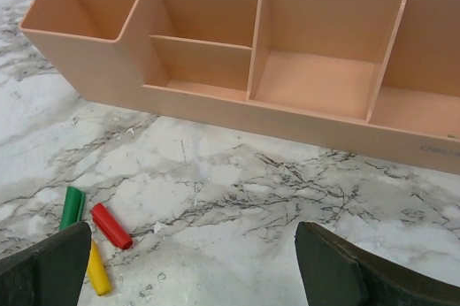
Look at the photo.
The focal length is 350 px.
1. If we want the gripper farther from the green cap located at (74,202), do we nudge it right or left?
right
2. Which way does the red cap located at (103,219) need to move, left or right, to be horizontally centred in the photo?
right
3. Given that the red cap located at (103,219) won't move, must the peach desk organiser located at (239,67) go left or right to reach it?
left
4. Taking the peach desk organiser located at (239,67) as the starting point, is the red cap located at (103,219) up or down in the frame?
down
